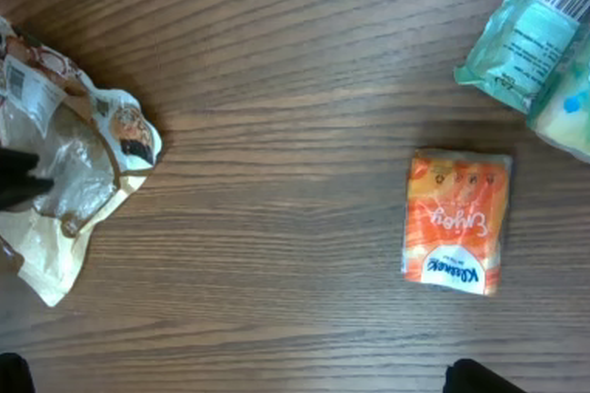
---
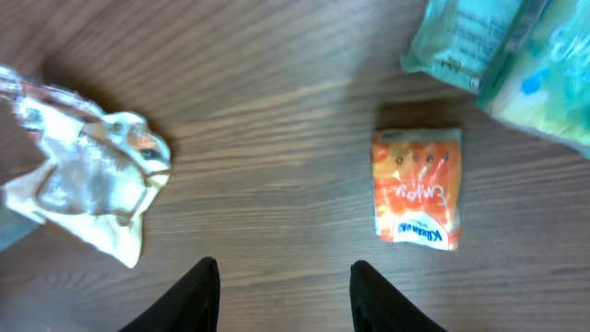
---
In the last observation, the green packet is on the right.
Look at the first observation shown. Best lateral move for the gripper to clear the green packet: left.
